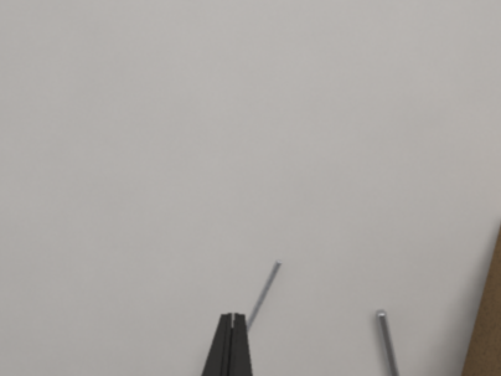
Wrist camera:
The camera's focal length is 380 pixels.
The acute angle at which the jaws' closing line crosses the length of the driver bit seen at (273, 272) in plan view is 67°.
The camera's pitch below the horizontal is 72°.
